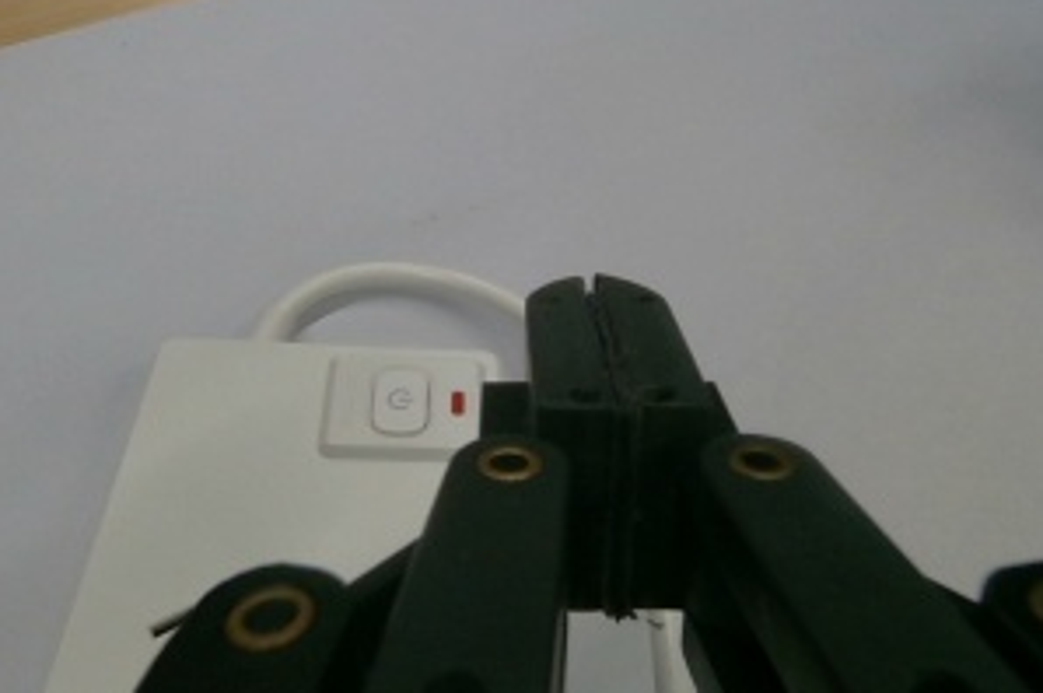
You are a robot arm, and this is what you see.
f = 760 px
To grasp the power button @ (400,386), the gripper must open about 1.3 centimeters.
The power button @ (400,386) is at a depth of 18.5 centimeters.
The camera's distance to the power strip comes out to 17.5 centimeters.
